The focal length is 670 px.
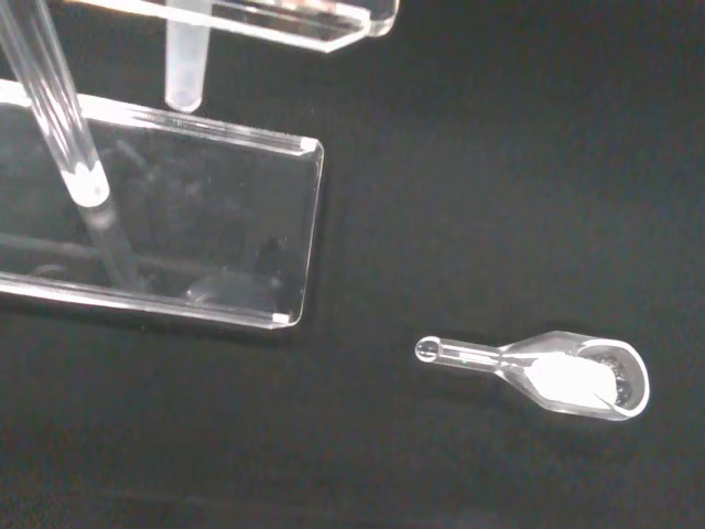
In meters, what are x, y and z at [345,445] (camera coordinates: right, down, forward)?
(-0.004, 0.077, 0.288)

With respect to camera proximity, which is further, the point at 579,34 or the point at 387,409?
the point at 579,34

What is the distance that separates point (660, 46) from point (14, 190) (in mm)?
360

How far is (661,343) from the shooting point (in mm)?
334

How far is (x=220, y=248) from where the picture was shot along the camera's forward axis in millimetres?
308

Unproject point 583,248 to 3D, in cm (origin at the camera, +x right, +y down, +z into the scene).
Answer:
(11.6, -0.9, 34.5)

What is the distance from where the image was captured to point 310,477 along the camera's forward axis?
28.1cm

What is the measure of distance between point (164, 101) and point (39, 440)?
0.17 metres

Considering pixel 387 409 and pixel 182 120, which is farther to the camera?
pixel 182 120

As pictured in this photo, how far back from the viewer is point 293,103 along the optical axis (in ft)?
1.13

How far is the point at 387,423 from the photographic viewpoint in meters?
0.29

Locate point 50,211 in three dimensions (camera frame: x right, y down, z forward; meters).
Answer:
(-0.135, -0.024, 0.299)

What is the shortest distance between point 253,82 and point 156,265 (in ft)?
0.36

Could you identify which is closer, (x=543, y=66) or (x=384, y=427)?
(x=384, y=427)

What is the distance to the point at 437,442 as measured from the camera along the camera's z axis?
296mm

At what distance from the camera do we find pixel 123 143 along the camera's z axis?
1.041 ft

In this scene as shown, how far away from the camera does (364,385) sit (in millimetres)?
299

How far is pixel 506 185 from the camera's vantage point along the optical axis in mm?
350

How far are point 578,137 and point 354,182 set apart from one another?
130mm

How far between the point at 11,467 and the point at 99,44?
7.93 inches

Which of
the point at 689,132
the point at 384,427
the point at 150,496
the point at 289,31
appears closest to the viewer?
the point at 289,31

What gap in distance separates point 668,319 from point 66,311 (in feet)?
0.93

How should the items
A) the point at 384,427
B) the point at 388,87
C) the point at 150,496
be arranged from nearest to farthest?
the point at 150,496
the point at 384,427
the point at 388,87
